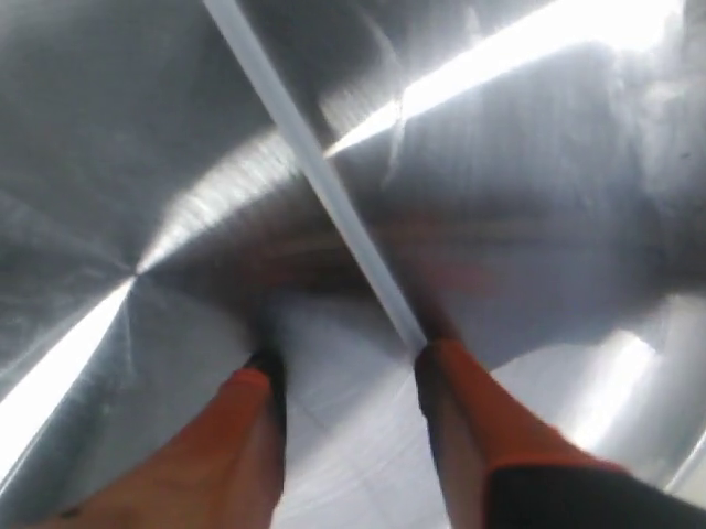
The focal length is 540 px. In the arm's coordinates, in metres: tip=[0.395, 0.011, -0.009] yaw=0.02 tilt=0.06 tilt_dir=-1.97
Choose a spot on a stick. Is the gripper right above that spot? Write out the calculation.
Stick: at (309, 165)
Going straight down, the gripper lands at: (358, 388)
Error right in the image ≈ -0.011 m
Error up in the image ≈ 0.051 m
Image right, in the arm's axes = (cos(yaw), sin(yaw)) = (cos(0.02), sin(0.02)) = (1.000, 0.020)
Image up, in the arm's axes = (-sin(yaw), cos(yaw)) = (-0.020, 1.000)
Move = error right · image right + error up · image up = -0.011 · (1.000, 0.020) + 0.051 · (-0.020, 1.000) = (-0.012, 0.051) m
New position = tip + move = (0.395, 0.011) + (-0.012, 0.051) = (0.383, 0.062) m
Distance to move = √((-0.012)² + 0.051²) = 0.052 m
Lined up (within 0.02 m)? 0.052 ≥ 0.02, so no
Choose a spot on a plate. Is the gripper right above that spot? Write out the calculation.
Plate: at (110, 132)
Going straight down, the gripper lands at: (358, 388)
Error right in the image ≈ -0.047 m
Error up in the image ≈ 0.056 m
Image right, in the arm's axes = (cos(yaw), sin(yaw)) = (cos(0.02), sin(0.02)) = (1.000, 0.020)
Image up, in the arm's axes = (-sin(yaw), cos(yaw)) = (-0.020, 1.000)
Move = error right · image right + error up · image up = -0.047 · (1.000, 0.020) + 0.056 · (-0.020, 1.000) = (-0.048, 0.055) m
New position = tip + move = (0.395, 0.011) + (-0.048, 0.055) = (0.347, 0.066) m
Distance to move = √((-0.048)² + 0.055²) = 0.073 m
Lined up (within 0.02 m)? 0.073 ≥ 0.02, so no
